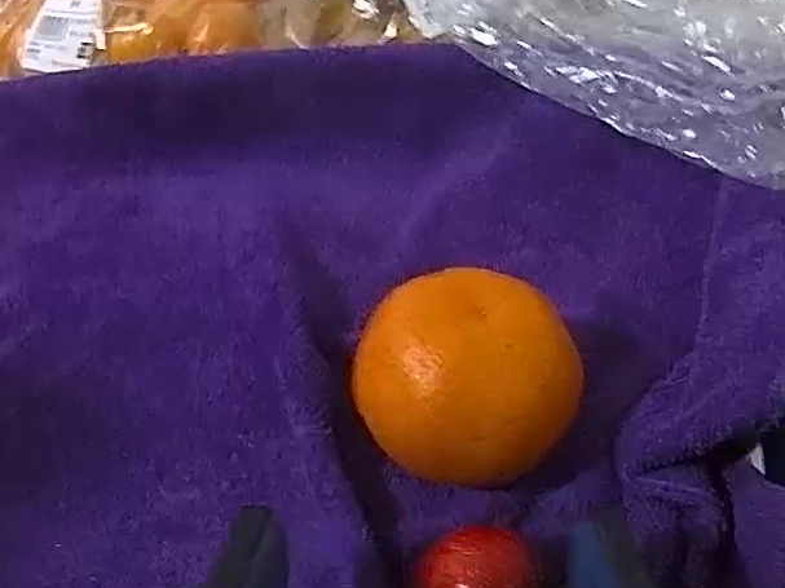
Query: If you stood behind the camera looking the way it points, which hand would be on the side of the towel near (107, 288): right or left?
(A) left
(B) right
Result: (A) left
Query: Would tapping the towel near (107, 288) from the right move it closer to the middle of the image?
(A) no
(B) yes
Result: (A) no
